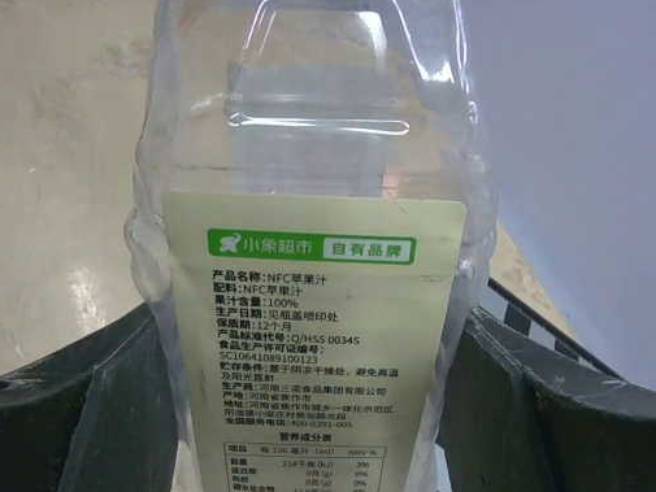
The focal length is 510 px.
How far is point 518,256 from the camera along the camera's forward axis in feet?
2.294

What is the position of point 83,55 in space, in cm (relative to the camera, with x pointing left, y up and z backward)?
(27.1, 21.1, -55.0)

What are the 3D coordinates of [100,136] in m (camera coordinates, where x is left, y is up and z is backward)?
(0.227, 0.109, -0.501)

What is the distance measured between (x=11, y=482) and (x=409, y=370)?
71mm

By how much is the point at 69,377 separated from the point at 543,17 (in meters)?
0.734

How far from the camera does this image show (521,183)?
0.721 metres

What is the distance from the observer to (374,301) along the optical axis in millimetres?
96

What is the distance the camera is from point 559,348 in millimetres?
601

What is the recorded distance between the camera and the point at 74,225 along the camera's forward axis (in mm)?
439

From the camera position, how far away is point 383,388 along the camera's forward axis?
0.108 meters

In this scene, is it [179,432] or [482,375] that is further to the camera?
[179,432]

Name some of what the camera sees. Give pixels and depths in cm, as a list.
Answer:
- large bottle (305, 108): 9.2 cm
- big bottle (313, 134): 9.0 cm
- label (313, 340): 10.0 cm

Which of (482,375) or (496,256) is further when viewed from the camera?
(496,256)

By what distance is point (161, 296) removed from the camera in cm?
9.7

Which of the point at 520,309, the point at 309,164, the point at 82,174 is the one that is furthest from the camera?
the point at 520,309

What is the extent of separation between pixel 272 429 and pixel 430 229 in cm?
5.7

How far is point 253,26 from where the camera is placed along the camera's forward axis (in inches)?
3.88

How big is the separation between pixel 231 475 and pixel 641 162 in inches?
24.96
